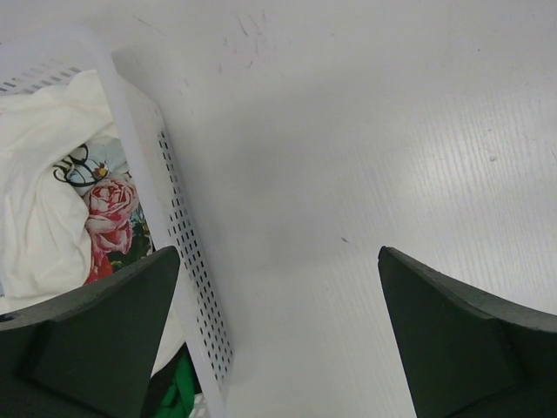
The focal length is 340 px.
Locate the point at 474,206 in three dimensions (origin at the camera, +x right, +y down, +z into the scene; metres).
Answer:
(0.158, -0.006, 0.275)

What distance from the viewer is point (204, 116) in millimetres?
322

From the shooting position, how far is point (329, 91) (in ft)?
0.945

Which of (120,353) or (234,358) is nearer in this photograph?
(120,353)

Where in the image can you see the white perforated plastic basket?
[140, 131]

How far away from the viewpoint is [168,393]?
1.037 ft

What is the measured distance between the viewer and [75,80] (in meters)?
0.264

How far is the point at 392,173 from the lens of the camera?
0.287 metres

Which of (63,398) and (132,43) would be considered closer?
(63,398)

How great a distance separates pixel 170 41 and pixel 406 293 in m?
0.311

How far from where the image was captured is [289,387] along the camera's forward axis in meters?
0.352

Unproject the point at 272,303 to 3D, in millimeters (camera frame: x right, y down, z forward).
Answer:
(-7, 88, 339)

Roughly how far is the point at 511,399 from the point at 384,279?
7.8cm

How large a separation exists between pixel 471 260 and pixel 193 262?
0.780ft

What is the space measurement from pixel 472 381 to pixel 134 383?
0.314 ft

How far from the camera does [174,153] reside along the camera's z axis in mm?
336

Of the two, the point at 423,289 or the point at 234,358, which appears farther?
the point at 234,358

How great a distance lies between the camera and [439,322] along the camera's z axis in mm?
93
